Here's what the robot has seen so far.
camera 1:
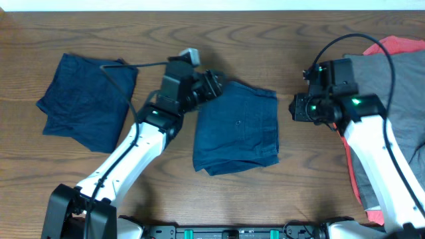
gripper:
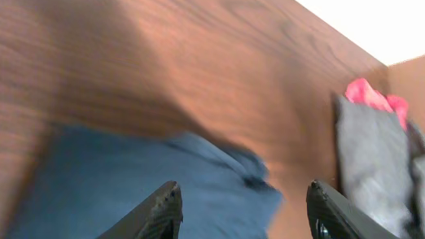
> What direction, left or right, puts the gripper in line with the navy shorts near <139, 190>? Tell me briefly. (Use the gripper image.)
Pretty sure it's left.
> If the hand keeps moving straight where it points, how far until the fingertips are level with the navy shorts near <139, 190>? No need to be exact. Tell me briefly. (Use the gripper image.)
Approximately 11 centimeters.
